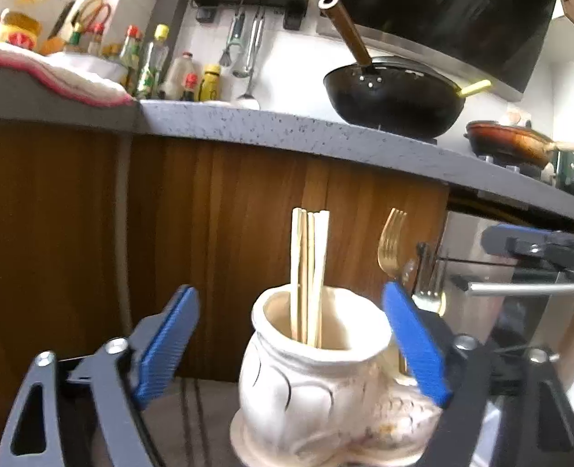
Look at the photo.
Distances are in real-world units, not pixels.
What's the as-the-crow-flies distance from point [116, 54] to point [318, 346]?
0.787 m
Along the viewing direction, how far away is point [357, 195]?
0.362 m
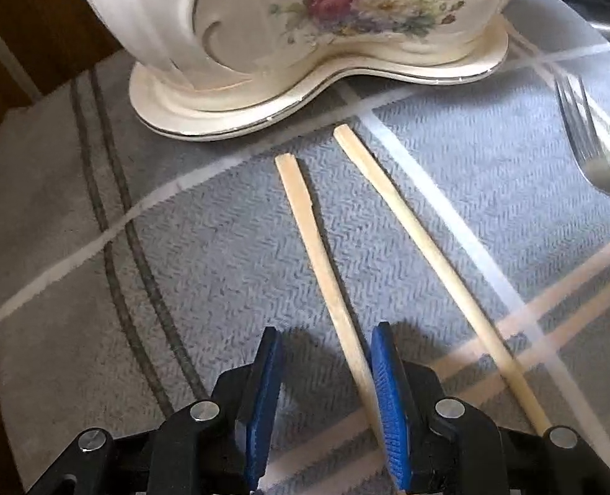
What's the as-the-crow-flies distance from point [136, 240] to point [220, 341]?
0.057 m
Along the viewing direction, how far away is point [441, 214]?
0.143 m
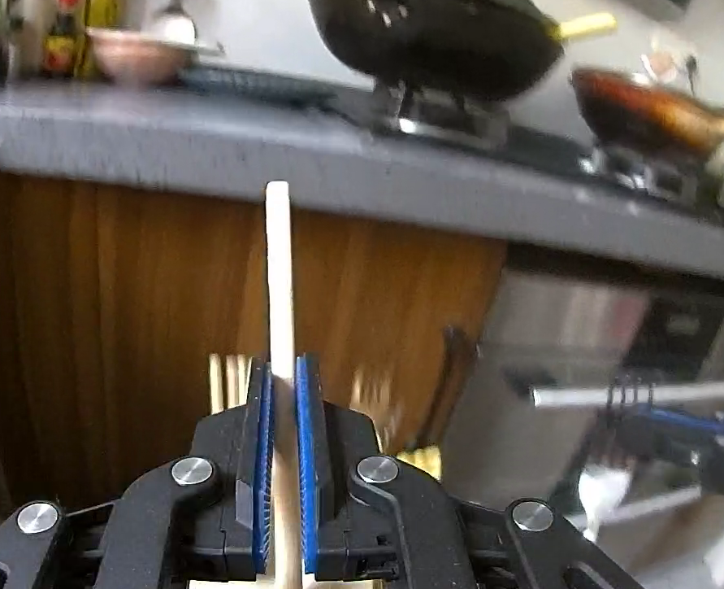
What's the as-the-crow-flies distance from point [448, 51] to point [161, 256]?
0.376 m
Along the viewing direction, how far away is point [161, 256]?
0.363 m
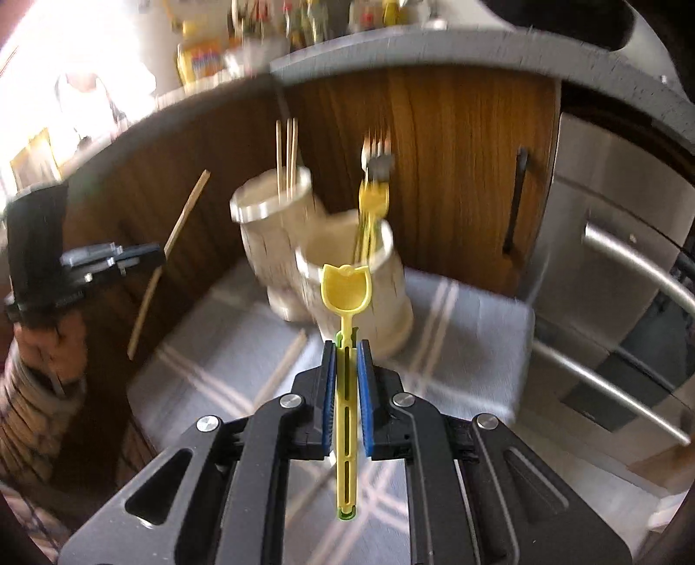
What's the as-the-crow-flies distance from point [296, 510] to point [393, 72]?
0.490 m
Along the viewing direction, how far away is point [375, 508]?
0.161 m
